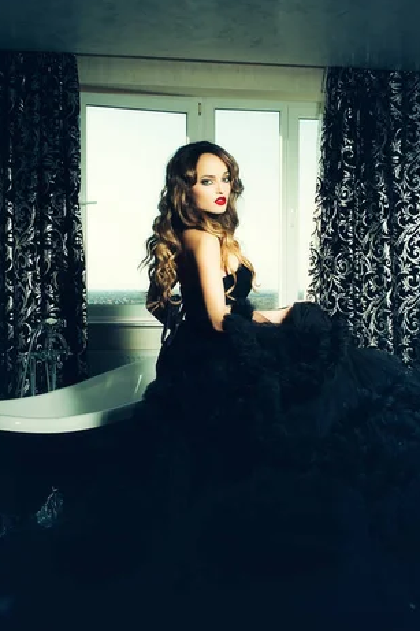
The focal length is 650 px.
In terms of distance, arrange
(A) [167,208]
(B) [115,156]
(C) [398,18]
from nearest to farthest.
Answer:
(A) [167,208] → (C) [398,18] → (B) [115,156]

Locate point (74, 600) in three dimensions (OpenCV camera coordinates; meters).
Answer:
(-0.34, 0.72, 1.67)

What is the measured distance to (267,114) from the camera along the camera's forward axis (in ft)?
12.9

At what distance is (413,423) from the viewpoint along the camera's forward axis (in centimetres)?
155

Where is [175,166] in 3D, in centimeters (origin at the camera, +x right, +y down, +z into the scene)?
(-11, -47, 206)

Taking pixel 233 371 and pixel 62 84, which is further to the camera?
pixel 62 84

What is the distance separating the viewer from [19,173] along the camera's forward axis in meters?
3.46

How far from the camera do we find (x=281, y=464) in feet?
5.02

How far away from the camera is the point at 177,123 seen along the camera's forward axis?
3855 mm

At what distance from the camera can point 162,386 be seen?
1.78 m

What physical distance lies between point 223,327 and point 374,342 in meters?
2.17

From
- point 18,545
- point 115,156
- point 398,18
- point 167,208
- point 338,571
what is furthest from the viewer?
point 115,156

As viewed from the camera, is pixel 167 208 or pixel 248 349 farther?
pixel 167 208

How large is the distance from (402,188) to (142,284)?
5.27ft

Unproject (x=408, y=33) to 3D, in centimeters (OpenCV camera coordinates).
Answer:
(97, -138, 319)

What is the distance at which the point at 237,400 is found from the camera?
5.25 feet

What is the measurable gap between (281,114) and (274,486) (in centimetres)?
290

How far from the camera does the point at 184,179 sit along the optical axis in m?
2.05

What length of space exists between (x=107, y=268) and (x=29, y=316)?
1.84 ft

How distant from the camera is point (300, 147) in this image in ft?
12.9

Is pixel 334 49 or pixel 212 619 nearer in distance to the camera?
pixel 212 619

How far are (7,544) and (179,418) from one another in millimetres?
570

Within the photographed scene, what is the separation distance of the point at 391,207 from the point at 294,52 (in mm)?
1007
